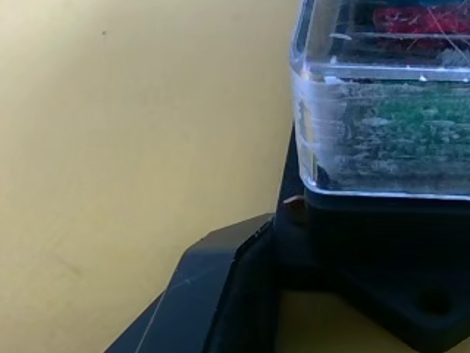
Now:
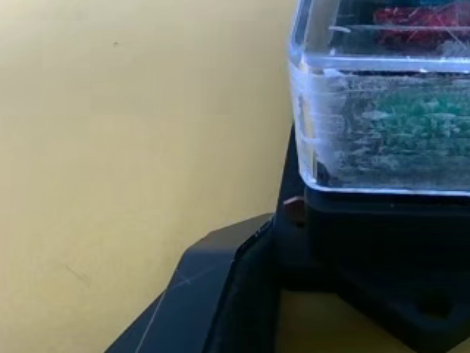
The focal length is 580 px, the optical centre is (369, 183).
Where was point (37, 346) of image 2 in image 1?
[30, 338]
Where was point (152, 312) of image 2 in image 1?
on the gripper
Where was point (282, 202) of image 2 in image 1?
on the gripper
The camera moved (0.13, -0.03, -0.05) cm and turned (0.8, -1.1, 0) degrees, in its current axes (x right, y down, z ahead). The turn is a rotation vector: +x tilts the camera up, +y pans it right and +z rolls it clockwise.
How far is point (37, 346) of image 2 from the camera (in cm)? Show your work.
In image 1: (30, 338)
Lens distortion: small
Corrected for the turn = (30, 338) rotated by (-0.8, 1.1, 0) degrees = (44, 345)
Parallax in x = 44 - 37 = 7 px, too small to triangulate
Estimated depth ≈ 9.2 cm
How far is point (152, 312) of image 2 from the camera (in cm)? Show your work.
In image 1: it moves with the camera, so can't triangulate
Estimated depth ≈ 6.7 cm
